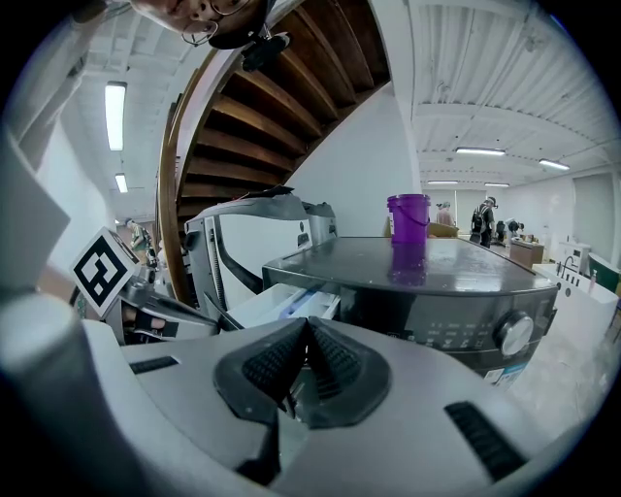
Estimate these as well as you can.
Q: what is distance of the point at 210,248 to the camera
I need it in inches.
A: 23.8
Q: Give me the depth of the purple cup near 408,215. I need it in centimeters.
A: 45.5
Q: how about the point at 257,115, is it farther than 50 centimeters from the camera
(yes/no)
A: yes
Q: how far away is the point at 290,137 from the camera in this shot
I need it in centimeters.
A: 134.3
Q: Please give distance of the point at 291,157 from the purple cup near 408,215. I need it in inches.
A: 66.9
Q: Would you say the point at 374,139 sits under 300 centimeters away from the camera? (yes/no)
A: yes
